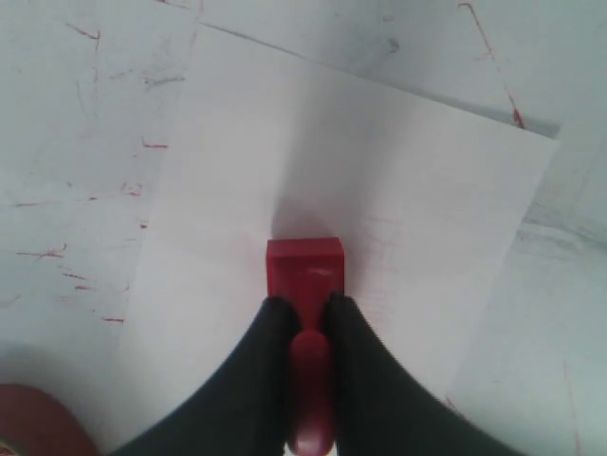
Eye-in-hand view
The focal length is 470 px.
Operator: Which is farther out, point [266, 318] or point [58, 206]?
[1] point [58, 206]
[2] point [266, 318]
Robot: 1
Operator: Guess how far point [116, 126] is from the lens.
[1] 5.3 inches
[2] 3.2 inches
Robot: 1
Operator: Checking: how far is point [123, 26] from my camera right now?
[1] 5.1 inches
[2] 11.0 inches
Robot: 1
Operator: How far apart are point [266, 318] and point [123, 26] in real space, point to point?
[1] 3.5 inches
[2] 2.3 inches
Robot: 1
Operator: How far away from the viewer does point [431, 300] sit?
[1] 9.7 inches
[2] 1.9 inches
[3] 3.3 inches
[4] 5.6 inches
Robot: 4
Operator: Point [326, 344] — depth?
[1] 2.0 inches
[2] 4.0 inches
Robot: 2
Operator: How much is the distance from point [58, 206] to point [116, 126]?
[1] 0.7 inches
[2] 1.2 inches
Robot: 2
